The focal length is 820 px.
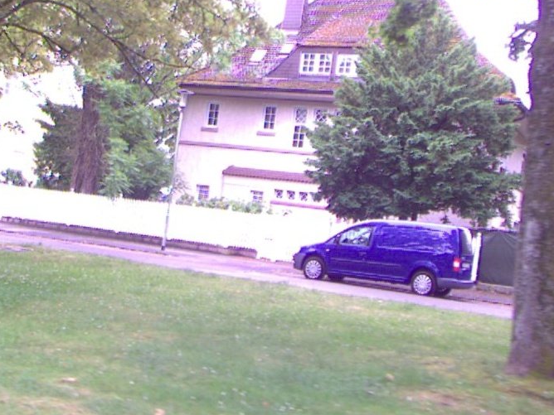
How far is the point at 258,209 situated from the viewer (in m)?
31.0

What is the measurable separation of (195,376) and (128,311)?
12.8ft

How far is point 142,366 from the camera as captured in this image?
286 inches

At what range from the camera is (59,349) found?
7.89 metres

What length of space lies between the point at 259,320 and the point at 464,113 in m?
16.4

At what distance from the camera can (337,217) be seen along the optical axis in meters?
27.9

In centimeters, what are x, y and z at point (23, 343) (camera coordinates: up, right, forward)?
(-131, -254, 805)

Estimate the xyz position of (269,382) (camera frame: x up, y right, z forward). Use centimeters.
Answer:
(-144, -6, 693)

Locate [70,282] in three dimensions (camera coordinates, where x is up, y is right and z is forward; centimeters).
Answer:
(-117, -338, 1318)

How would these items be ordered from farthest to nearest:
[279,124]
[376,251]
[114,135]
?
[279,124], [114,135], [376,251]

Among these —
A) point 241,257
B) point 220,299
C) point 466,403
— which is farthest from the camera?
point 241,257

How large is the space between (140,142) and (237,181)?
5.87m

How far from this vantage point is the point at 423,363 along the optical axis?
26.7ft

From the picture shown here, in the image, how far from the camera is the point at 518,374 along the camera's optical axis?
24.1ft

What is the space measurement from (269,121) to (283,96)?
1.64 m

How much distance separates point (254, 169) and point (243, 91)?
331 centimetres

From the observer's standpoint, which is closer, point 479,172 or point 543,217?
point 543,217

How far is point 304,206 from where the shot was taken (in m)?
35.2

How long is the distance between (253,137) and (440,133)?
42.1ft

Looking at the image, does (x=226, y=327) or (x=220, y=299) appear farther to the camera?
(x=220, y=299)

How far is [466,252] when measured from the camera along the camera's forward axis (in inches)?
808

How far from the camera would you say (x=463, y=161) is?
24481mm

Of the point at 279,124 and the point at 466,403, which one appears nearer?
the point at 466,403
